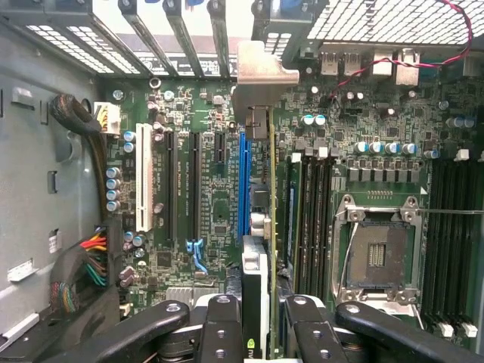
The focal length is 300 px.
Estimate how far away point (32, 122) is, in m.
0.170
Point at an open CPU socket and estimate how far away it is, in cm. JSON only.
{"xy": [378, 249], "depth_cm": 25.5}
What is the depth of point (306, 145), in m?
0.243
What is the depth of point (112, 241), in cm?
23.3
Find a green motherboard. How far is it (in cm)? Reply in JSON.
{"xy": [214, 219], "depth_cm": 25.2}
